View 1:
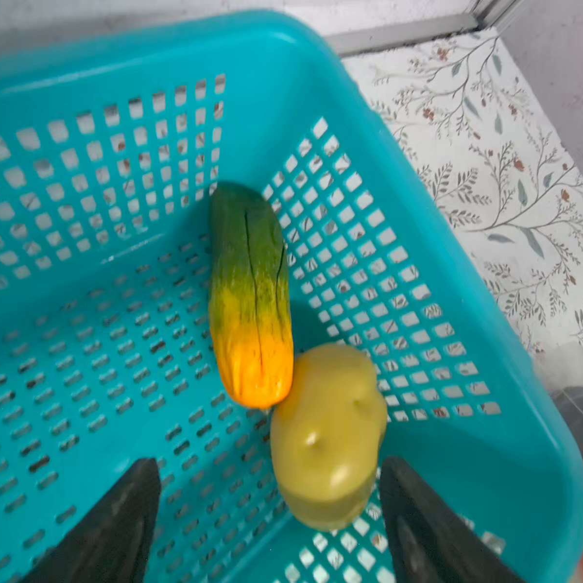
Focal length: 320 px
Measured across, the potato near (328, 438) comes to 6.0 cm.
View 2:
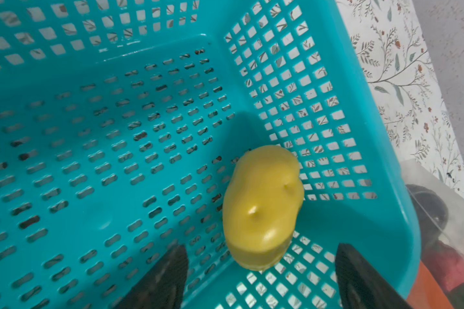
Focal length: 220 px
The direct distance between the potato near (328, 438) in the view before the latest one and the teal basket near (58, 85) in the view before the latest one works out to 18.1 cm.
